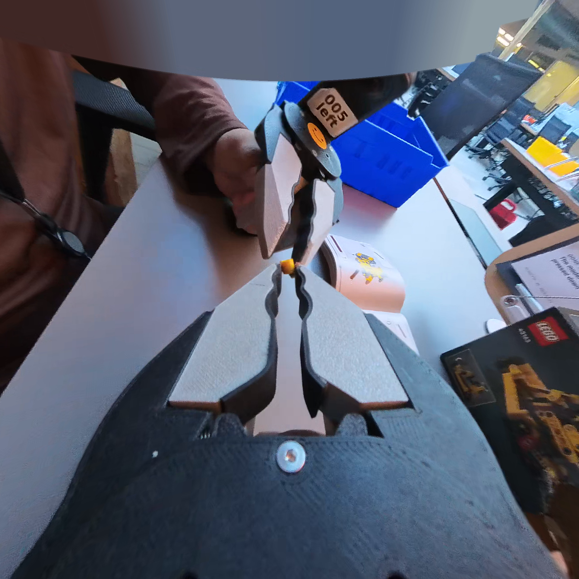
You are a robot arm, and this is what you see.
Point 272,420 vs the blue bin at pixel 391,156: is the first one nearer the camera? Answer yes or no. Yes.
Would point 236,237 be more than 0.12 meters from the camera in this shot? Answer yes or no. Yes.
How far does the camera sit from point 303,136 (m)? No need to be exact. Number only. 0.20
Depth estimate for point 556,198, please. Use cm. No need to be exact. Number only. 152
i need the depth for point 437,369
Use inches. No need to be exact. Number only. 11
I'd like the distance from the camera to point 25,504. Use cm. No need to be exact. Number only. 12
